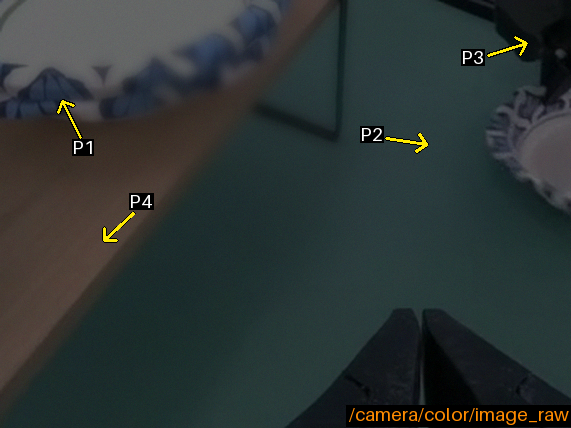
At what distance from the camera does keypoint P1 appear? 0.235 meters.
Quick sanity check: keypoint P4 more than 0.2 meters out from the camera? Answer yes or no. Yes.
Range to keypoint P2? 0.482 meters.
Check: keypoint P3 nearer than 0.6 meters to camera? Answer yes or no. Yes.
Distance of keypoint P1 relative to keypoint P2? 0.333 meters.
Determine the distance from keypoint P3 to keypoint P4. 0.287 meters.
